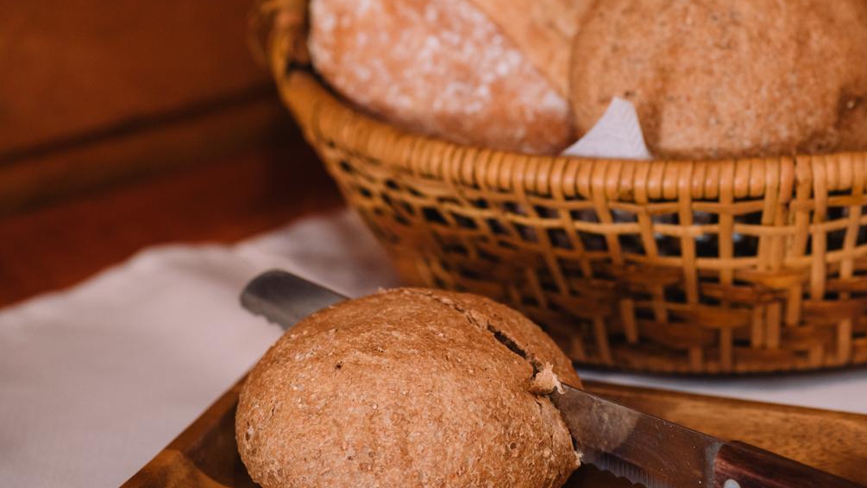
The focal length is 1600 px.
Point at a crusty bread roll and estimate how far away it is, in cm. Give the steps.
Location: (407, 415)
Edges: (235, 429), (576, 383)
Size in the image = sqrt((576 - 235)^2 + (429 - 383)^2) = 344 px
Real size: about 10.3 cm
Distance = focal length * real size / size in the image = 1600 * 10.3 / 344 = 47.9 cm
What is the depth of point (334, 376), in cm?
48.3
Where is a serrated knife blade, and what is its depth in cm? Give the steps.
Location: (638, 445)
Edges: (552, 401), (709, 480)
Size in the image = sqrt((709 - 552)^2 + (480 - 401)^2) = 176 px
Real size: about 5.3 cm
Distance = focal length * real size / size in the image = 1600 * 5.3 / 176 = 48.2 cm
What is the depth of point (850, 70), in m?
0.564
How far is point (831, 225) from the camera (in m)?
0.544
